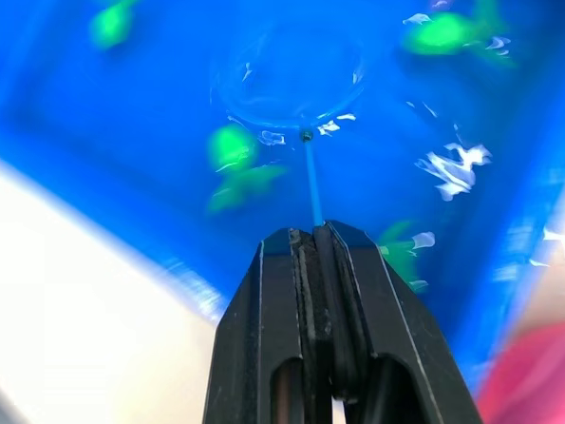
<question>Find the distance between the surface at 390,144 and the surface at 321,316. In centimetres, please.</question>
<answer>Approximately 10.4 centimetres</answer>
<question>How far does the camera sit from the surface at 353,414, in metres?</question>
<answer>Approximately 0.061 metres</answer>
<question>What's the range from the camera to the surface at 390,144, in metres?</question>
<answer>Approximately 0.150 metres</answer>
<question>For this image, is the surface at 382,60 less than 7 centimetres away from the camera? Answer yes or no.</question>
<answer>No</answer>
